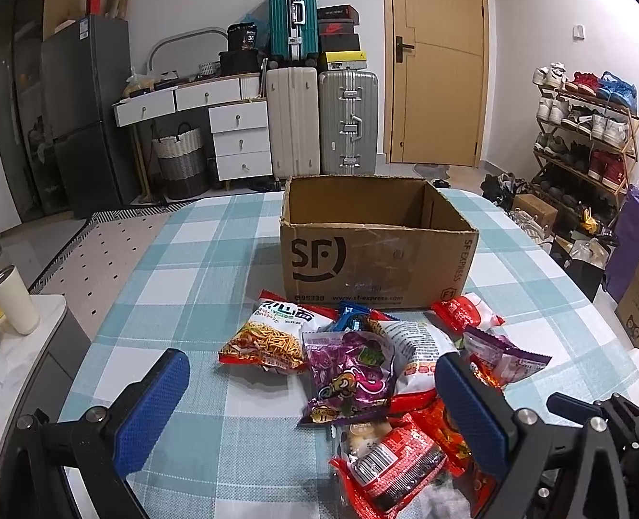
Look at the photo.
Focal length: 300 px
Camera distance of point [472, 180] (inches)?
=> 92.4
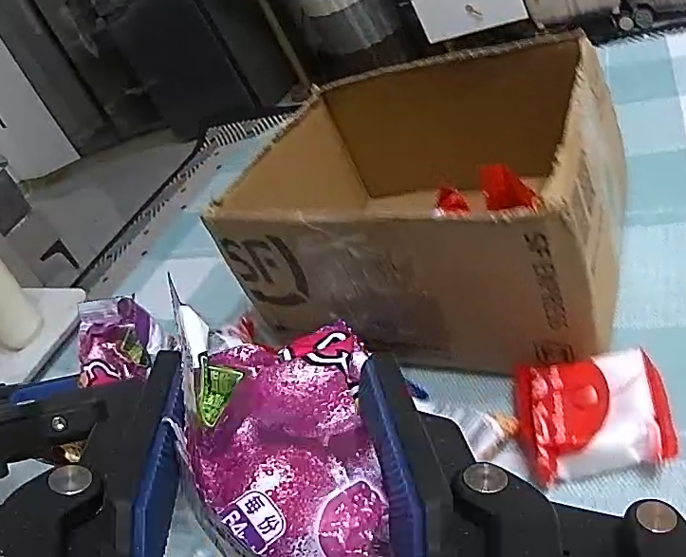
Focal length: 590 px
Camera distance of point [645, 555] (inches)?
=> 2.6
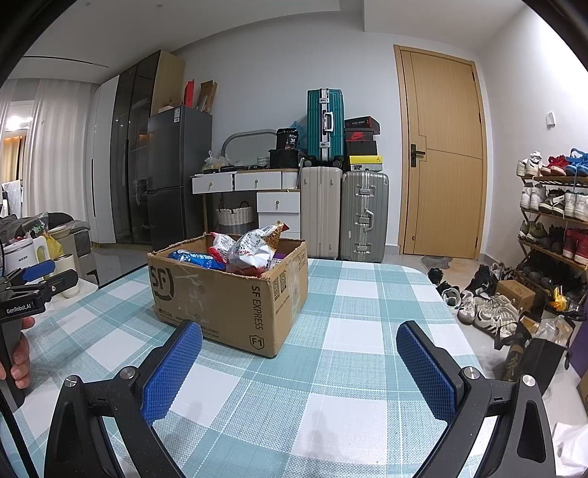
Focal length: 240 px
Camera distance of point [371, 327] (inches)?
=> 13.2
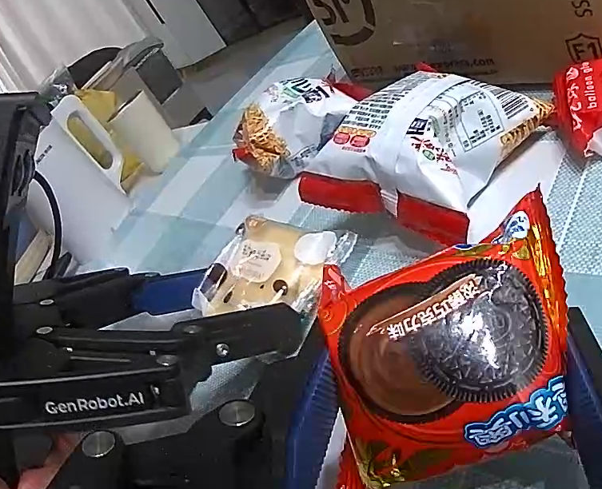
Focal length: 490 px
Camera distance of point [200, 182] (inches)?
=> 18.6
